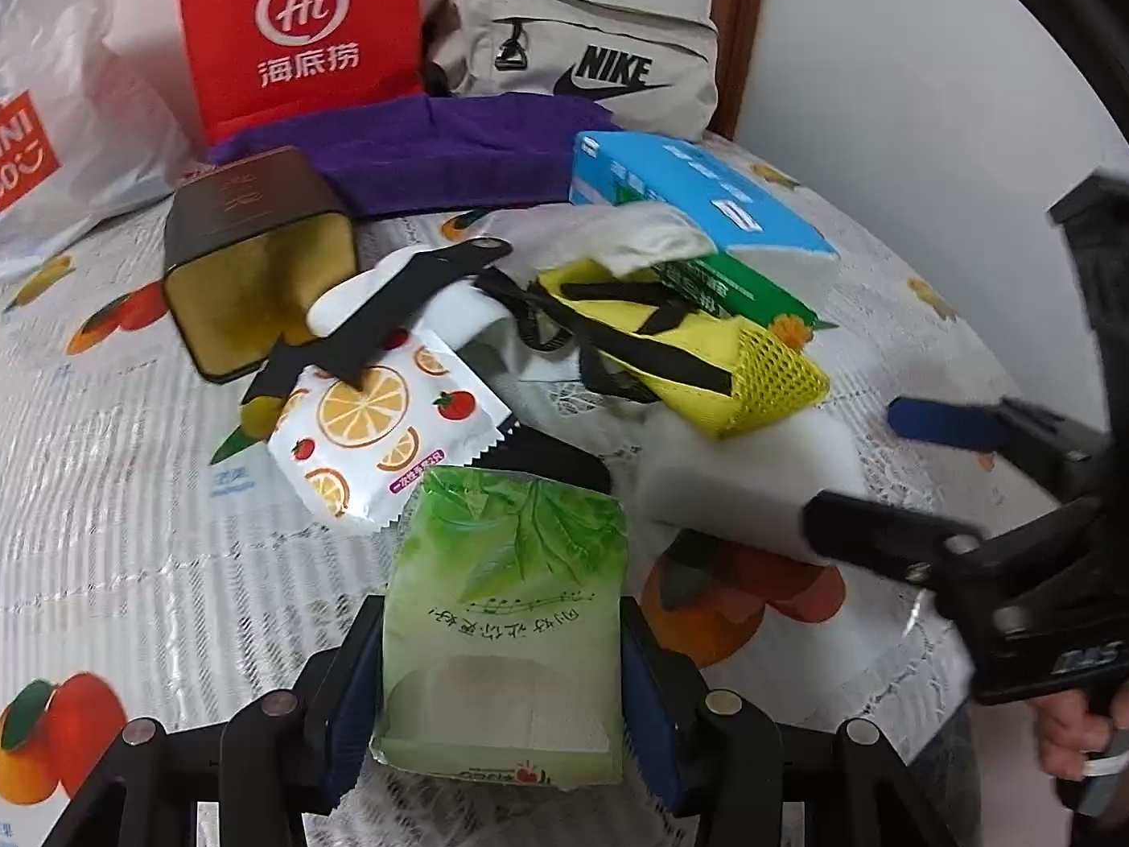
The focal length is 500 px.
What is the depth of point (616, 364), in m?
0.138
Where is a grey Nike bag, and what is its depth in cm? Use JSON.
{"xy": [587, 60], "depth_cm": 36.5}
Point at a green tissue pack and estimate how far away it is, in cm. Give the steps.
Pixel: (508, 608)
Opposite edges: (383, 616), (619, 638)
Apparent span = √((619 − 383)² + (638 − 616)²) = 237 px
Physical span ≈ 5.1 cm
Depth = focal length × physical span / apparent span = 500 × 5.1 / 237 = 10.8 cm
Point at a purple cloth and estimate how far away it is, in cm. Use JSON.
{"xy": [444, 141], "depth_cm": 36.1}
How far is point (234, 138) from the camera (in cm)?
31.7
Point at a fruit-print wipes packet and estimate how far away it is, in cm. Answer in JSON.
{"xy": [378, 430], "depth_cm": 14.5}
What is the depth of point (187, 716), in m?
0.113
